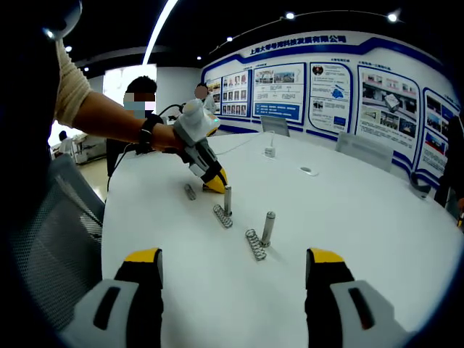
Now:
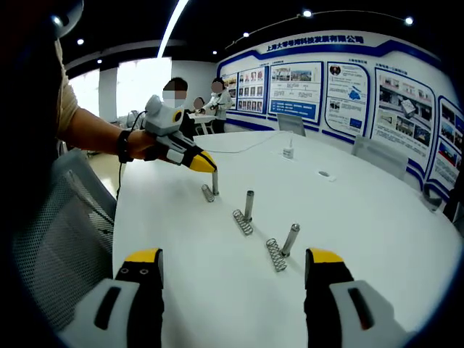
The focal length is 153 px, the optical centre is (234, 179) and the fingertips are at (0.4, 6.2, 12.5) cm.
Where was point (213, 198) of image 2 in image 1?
[195, 196]
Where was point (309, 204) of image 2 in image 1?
[290, 198]
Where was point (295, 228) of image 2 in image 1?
[271, 216]
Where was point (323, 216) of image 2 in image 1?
[305, 208]
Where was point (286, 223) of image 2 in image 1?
[264, 213]
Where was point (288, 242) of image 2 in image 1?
[266, 231]
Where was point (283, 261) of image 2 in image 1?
[263, 250]
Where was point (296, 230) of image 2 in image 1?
[271, 217]
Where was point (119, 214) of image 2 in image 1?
[107, 215]
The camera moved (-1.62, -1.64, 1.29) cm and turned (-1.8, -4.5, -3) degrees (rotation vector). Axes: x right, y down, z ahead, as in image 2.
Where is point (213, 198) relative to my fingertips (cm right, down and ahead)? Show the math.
Match in image 1: (195, 196)
Lens distortion: small
Corrected for the turn = (195, 196) rotated by (1.8, 4.5, 3) degrees = (207, 189)
Shift in y = 189 − 198 = -9 px, too small to triangulate
Depth ≈ 30.8 cm
Right of the camera ≈ -4.4 cm
Down from the camera ≈ 3.9 cm
Offset = (right, down, depth) − fingertips = (-4.4, 3.9, 30.8) − (0.4, 6.2, 12.5) = (-4.8, -2.3, 18.3) cm
Between the fingers? no
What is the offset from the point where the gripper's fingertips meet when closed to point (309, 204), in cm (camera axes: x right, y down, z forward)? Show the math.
Match in image 1: (290, 198)
Lens distortion: small
Corrected for the turn = (290, 198) rotated by (1.8, 4.5, 3) degrees = (303, 197)
Shift in y = 197 − 204 = -7 px, too small to triangulate
Depth ≈ 30.5 cm
Right of the camera ≈ 16.5 cm
Down from the camera ≈ 5.6 cm
Offset = (right, down, depth) − fingertips = (16.5, 5.6, 30.5) − (0.4, 6.2, 12.5) = (16.1, -0.6, 18.0) cm
Between the fingers? no
